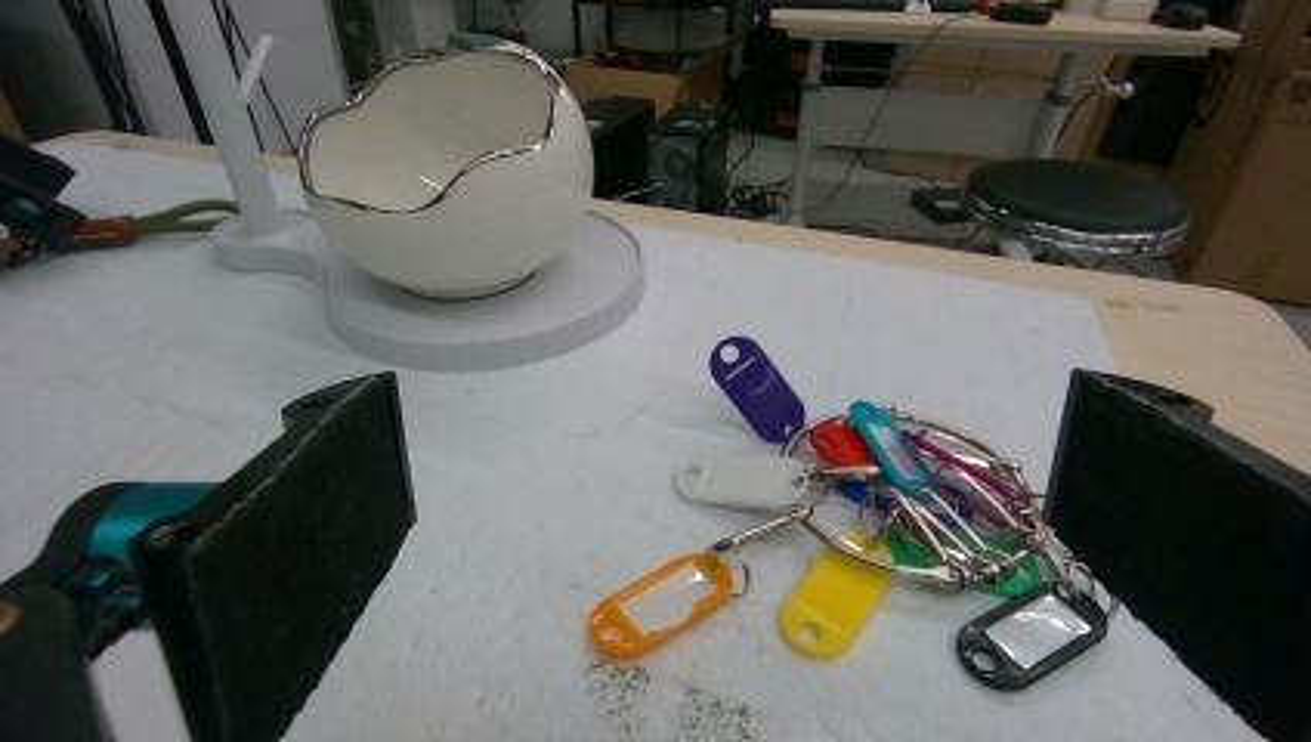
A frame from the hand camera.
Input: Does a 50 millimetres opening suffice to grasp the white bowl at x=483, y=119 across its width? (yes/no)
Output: no
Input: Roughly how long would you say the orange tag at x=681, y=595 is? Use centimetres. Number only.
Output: 4.7
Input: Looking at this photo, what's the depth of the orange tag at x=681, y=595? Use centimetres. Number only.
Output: 20.4
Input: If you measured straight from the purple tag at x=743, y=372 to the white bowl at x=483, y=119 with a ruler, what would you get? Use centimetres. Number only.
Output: 20.4
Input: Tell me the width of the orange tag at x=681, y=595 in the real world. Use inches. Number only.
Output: 0.8
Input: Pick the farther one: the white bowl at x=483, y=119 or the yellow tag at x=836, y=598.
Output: white bowl
